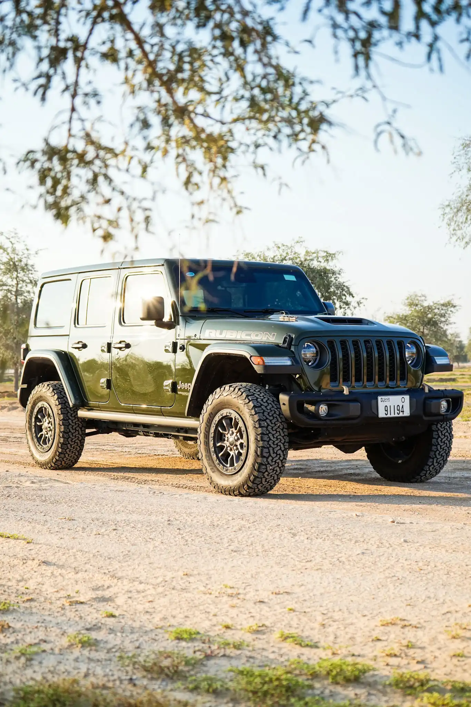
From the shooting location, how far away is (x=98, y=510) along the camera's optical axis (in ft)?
22.1

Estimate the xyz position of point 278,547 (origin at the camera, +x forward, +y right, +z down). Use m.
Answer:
(5.36, 0.27, 1.23)

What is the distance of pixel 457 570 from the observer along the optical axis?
4.73m

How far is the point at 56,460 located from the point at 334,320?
12.5ft

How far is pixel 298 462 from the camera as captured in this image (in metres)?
11.0

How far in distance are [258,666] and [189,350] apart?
5.26 metres

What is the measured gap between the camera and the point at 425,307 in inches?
2953

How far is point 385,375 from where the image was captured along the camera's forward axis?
8.09 meters

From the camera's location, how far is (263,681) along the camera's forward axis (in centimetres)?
312

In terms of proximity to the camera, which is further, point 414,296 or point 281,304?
point 414,296

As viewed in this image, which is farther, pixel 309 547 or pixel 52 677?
pixel 309 547

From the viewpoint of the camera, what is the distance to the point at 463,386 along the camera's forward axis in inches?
1656

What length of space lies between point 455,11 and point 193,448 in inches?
315

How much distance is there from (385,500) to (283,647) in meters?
4.10

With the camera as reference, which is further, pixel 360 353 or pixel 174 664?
pixel 360 353

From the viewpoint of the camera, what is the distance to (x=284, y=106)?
4.07 metres

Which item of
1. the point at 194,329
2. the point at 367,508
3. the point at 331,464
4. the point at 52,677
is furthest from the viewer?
the point at 331,464

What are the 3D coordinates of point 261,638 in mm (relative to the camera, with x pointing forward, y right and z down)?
(3629, 113, 1222)

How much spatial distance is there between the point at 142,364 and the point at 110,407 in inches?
33.2

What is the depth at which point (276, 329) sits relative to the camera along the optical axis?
25.4 feet

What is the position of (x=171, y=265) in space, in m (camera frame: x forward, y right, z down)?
(8.84, -0.67, -0.91)

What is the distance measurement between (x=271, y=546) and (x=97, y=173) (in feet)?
8.45

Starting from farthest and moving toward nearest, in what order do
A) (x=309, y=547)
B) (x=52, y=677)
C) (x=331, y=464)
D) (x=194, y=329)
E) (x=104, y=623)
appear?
(x=331, y=464)
(x=194, y=329)
(x=309, y=547)
(x=104, y=623)
(x=52, y=677)
